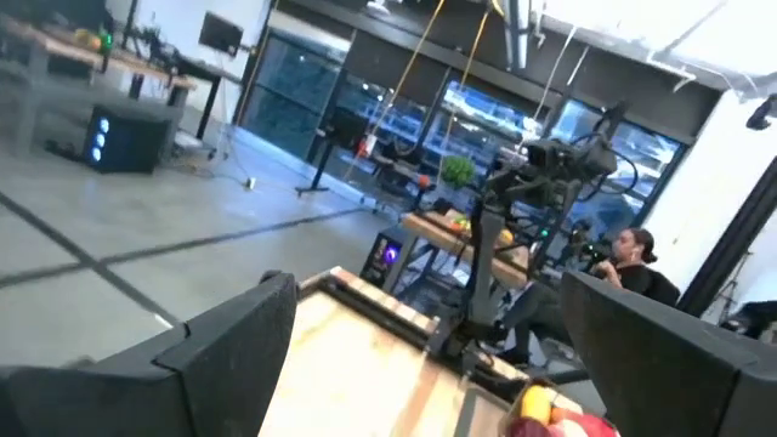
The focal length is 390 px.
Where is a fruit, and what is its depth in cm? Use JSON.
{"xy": [536, 401], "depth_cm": 71.0}
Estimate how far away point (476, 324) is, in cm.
90.1
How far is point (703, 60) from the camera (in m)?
4.00
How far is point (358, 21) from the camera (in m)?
5.13
